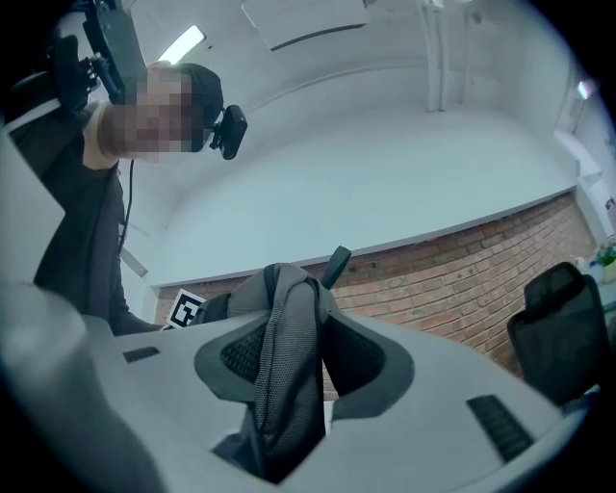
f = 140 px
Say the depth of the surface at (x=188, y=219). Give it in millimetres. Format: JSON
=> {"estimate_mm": 1570}
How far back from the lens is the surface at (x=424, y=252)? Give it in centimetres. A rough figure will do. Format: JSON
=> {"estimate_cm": 66}
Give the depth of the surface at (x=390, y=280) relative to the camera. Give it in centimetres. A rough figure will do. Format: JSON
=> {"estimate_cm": 67}
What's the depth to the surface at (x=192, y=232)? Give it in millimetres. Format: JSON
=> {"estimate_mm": 1372}
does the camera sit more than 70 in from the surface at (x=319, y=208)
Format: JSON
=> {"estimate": false}
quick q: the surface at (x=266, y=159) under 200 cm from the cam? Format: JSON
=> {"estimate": true}
